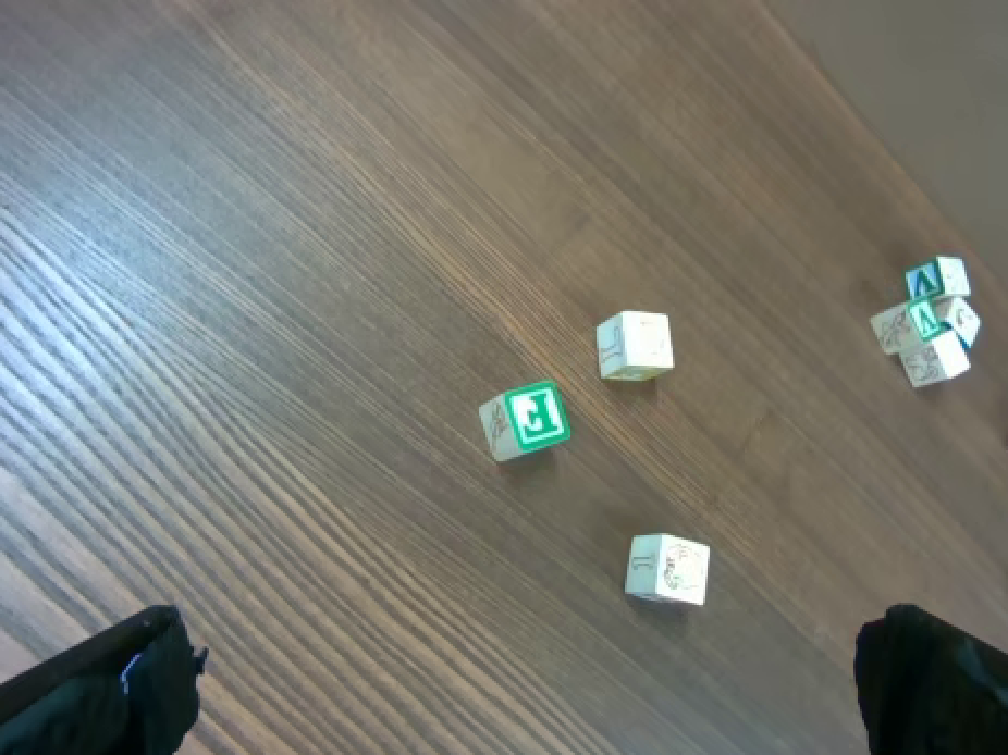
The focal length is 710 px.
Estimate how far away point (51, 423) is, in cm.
27.5
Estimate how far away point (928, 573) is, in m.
0.47
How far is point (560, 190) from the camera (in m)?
0.41
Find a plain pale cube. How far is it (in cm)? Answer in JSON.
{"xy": [669, 562], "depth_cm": 34.8}
